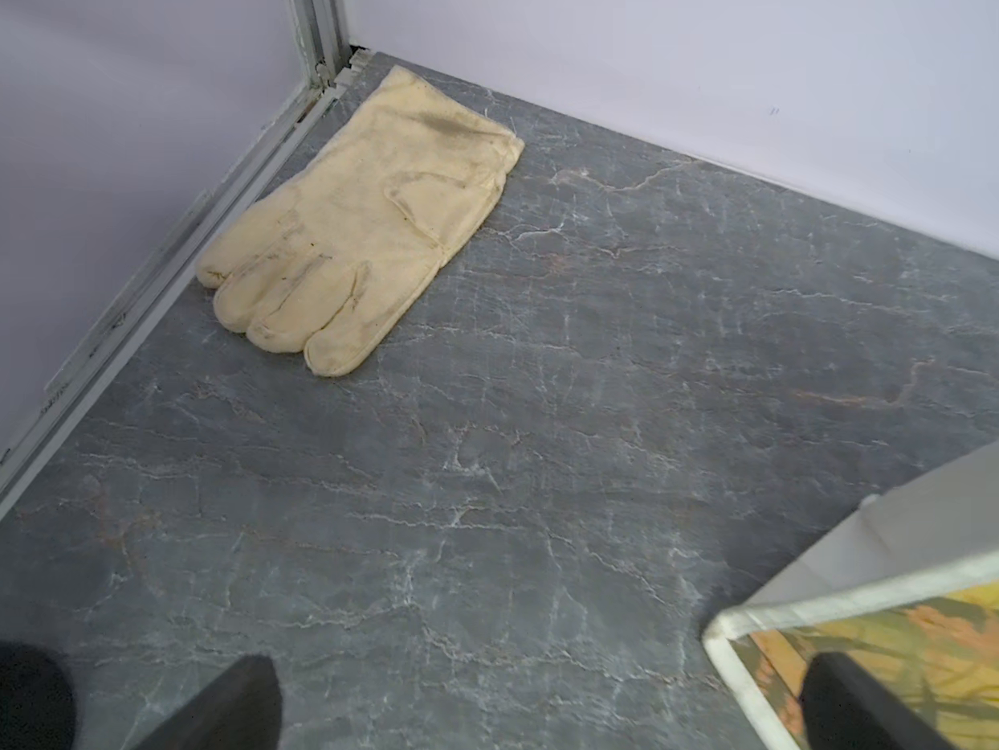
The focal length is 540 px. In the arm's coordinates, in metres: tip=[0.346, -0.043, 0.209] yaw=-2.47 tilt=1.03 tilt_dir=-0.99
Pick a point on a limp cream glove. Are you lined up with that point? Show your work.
Limp cream glove: at (362, 238)
Spot straight below the gripper: (472, 718)
Error right in the image ≈ -0.090 m
Error up in the image ≈ 0.271 m
Image right, in the arm's axes = (cos(yaw), sin(yaw)) = (cos(-2.47), sin(-2.47)) = (-0.783, -0.622)
Image up, in the arm's axes = (-sin(yaw), cos(yaw)) = (0.622, -0.783)
Move = error right × image right + error up × image up = -0.090 × (-0.783, -0.622) + 0.271 × (0.622, -0.783) = (0.239, -0.156) m
New position = tip + move = (0.346, -0.043) + (0.239, -0.156) = (0.585, -0.199) m
Length of the move = √(0.239² + (-0.156)²) = 0.285 m
Lined up (within 0.02 m)? 0.285 ≥ 0.02, so no
